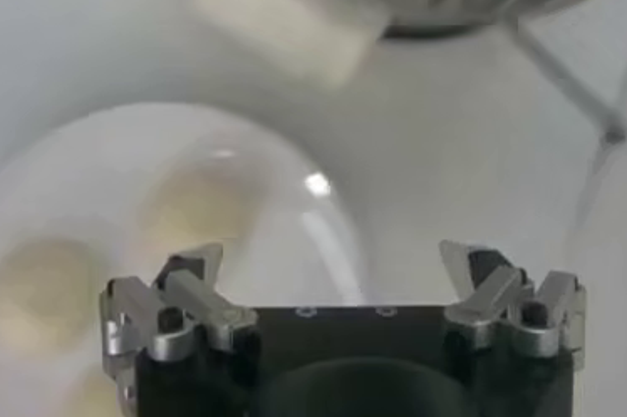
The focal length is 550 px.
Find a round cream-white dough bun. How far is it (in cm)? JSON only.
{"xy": [37, 310], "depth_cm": 40.1}
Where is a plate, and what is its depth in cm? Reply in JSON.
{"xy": [74, 190], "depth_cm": 39.9}
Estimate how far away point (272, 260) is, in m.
0.445
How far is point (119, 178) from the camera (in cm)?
41.0
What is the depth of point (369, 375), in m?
0.132
